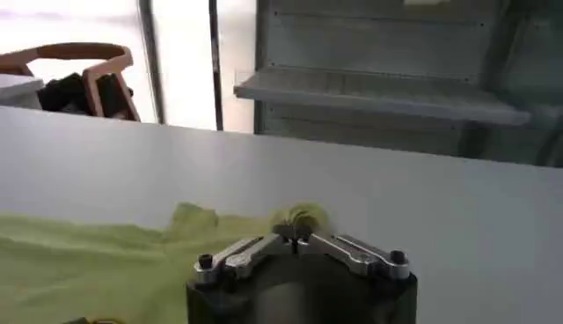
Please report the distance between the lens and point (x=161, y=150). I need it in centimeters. 39.0 cm
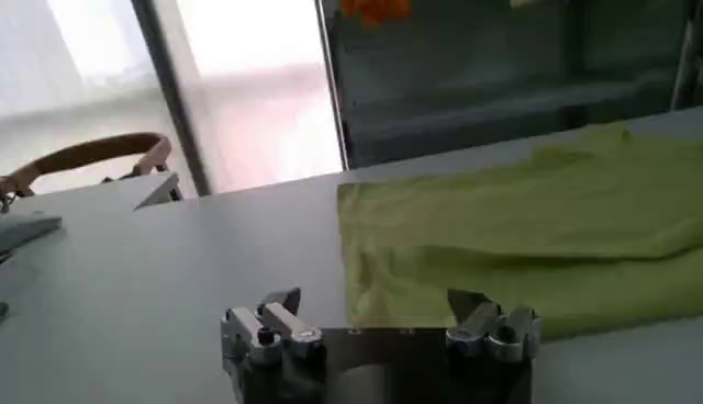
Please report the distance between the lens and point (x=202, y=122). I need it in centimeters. 163.3 cm
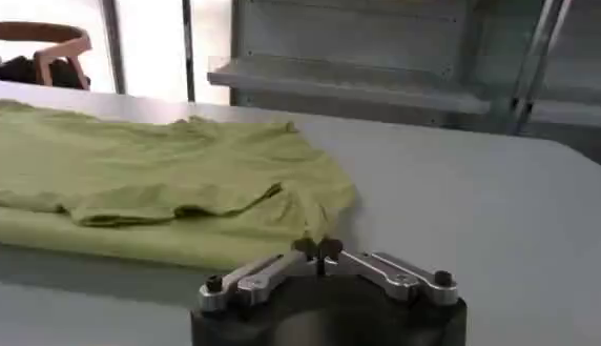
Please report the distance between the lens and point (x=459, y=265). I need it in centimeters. 27.6 cm
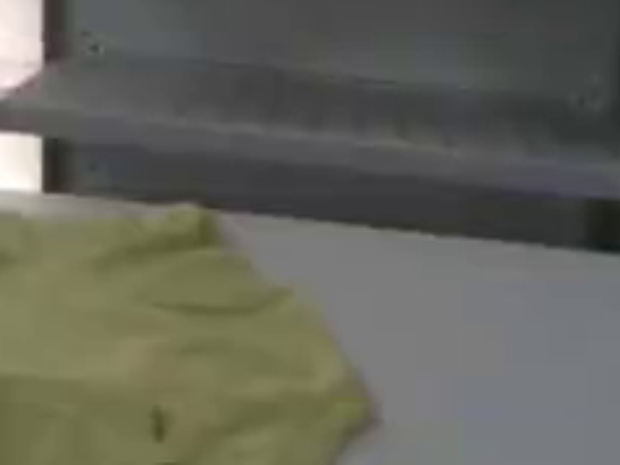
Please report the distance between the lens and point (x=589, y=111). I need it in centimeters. 142.9 cm
